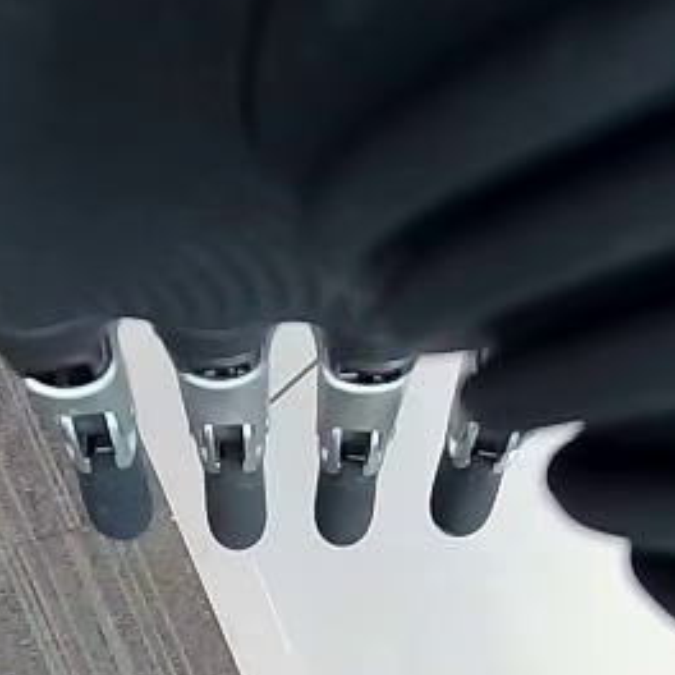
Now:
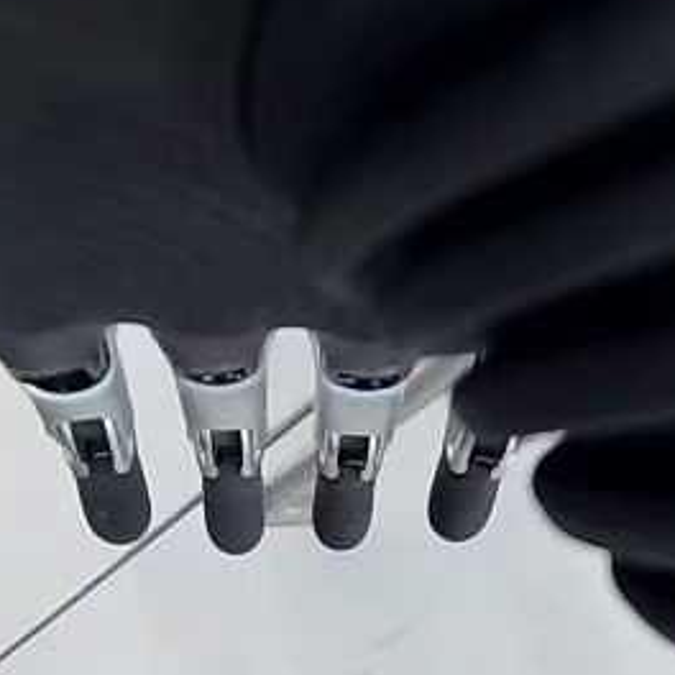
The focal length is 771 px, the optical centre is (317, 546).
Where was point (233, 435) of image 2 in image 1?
on the gripper
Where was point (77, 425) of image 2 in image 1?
on the gripper
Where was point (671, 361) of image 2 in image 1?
on the gripper
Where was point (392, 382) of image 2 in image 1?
on the gripper
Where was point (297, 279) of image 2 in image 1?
on the gripper
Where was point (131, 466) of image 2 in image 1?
on the gripper
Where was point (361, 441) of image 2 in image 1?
on the gripper
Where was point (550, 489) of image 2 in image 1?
on the gripper
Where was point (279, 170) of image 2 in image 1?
on the gripper
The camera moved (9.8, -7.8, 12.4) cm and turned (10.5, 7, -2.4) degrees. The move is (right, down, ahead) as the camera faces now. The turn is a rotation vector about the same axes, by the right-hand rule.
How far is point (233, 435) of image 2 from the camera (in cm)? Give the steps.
In image 1: it moves with the camera, so can't triangulate
Depth by eye ≈ 14.4 cm
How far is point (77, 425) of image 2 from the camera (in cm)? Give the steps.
In image 1: it moves with the camera, so can't triangulate
Depth by eye ≈ 12.6 cm
